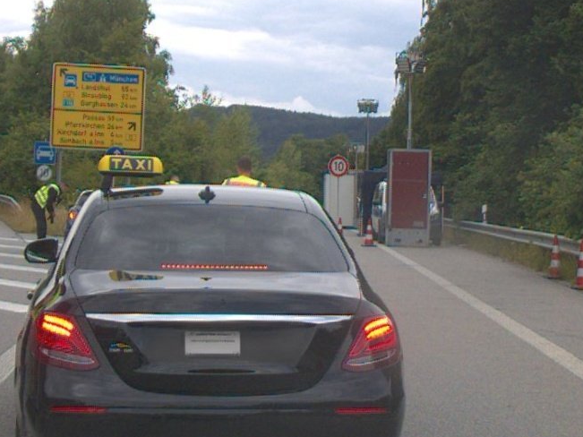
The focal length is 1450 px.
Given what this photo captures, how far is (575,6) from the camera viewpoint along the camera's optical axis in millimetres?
40137

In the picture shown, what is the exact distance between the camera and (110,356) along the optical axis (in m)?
6.15

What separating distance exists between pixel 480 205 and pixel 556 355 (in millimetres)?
32710

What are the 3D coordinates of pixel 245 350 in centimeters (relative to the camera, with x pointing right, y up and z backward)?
(-20, -54, -619)

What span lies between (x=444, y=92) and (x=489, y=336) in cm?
4719

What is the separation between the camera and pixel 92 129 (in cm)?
5174

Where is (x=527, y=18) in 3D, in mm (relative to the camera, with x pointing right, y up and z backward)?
(7005, 5682, -42970)

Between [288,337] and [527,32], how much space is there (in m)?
37.8

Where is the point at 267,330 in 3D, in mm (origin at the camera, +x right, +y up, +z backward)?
(-104, -467, -6302)

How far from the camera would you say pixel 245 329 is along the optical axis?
20.3ft

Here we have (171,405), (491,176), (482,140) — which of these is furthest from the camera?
(482,140)

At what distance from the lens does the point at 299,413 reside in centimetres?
616

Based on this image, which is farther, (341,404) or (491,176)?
(491,176)

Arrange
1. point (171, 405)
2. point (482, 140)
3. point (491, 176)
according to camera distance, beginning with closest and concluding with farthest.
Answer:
point (171, 405) → point (491, 176) → point (482, 140)

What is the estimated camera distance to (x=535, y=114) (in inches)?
1671

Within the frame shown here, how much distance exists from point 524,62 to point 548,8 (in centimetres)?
294

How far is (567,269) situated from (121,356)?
21091 mm

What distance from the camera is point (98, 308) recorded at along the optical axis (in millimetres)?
6066

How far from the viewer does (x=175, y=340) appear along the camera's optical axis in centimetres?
623

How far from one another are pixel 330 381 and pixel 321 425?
179mm

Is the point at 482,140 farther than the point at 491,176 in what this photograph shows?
Yes

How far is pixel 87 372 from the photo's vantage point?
19.9 feet
